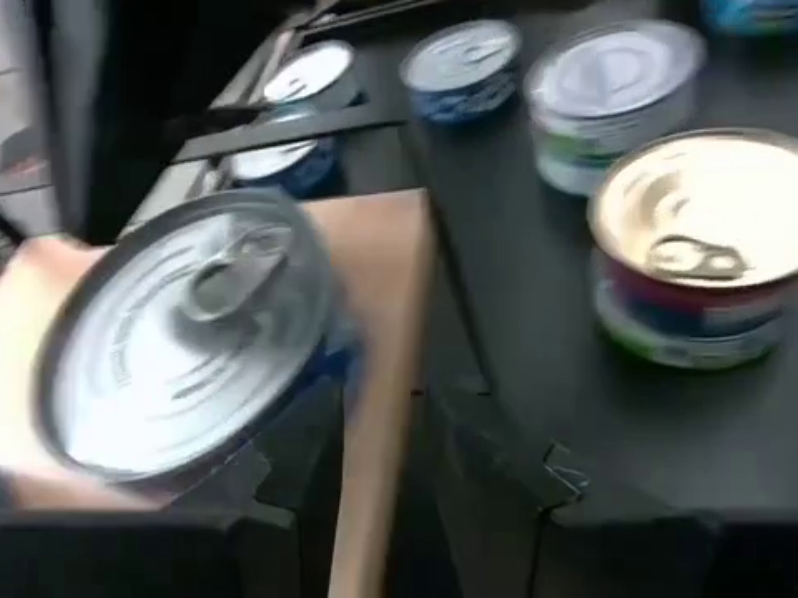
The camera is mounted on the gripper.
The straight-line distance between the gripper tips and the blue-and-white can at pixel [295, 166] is 332 mm.
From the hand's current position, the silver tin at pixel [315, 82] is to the left.
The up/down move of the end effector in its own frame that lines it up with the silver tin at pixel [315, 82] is 77 mm up.
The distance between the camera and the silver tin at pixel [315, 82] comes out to 469 mm.
